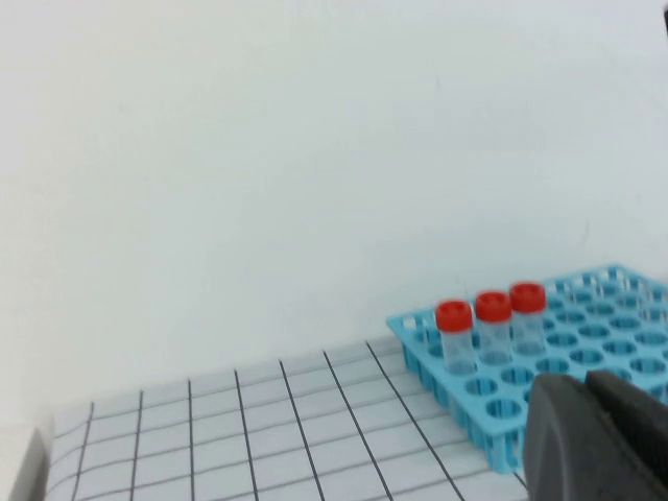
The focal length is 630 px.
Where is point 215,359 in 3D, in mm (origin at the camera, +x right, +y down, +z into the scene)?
(-121, 104, 641)

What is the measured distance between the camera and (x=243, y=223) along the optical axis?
609 millimetres

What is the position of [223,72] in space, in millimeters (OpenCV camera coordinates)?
(-99, -163, 566)

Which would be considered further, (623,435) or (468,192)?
(468,192)

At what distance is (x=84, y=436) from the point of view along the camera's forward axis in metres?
0.567

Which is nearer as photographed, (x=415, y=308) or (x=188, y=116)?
(x=188, y=116)

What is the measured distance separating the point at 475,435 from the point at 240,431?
19.9cm

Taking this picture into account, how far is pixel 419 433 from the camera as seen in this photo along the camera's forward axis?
1.704ft

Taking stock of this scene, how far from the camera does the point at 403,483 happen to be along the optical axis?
1.527ft

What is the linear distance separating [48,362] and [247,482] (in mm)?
245

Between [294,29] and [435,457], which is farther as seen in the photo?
[294,29]

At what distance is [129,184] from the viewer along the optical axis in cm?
57.4

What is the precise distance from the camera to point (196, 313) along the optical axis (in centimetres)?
62.4

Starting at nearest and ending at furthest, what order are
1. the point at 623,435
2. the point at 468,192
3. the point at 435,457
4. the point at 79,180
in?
1. the point at 623,435
2. the point at 435,457
3. the point at 79,180
4. the point at 468,192

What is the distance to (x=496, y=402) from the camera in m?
0.466

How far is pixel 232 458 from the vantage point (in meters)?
0.514

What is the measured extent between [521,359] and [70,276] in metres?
0.404

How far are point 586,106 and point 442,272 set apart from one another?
0.225 metres

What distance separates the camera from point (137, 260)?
0.595 m

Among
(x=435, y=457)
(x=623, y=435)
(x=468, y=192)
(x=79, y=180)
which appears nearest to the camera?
(x=623, y=435)

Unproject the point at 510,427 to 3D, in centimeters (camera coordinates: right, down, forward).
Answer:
(12.0, 11.8, 43.9)

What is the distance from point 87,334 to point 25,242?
0.101 meters

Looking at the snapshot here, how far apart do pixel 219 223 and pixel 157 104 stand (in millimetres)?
120
